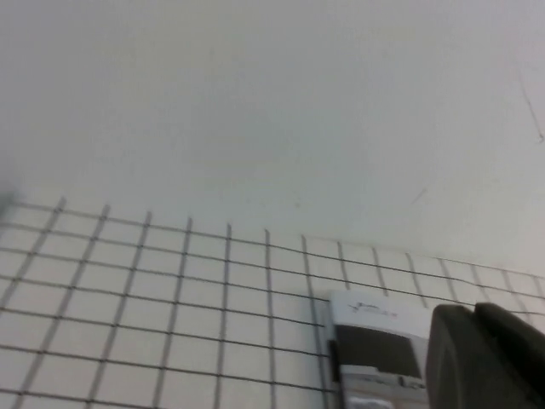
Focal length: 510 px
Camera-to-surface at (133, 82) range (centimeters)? approximately 53.1 cm
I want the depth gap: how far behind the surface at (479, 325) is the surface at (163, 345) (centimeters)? approximately 37.8 cm
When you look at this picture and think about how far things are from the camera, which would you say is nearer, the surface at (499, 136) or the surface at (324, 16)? the surface at (324, 16)
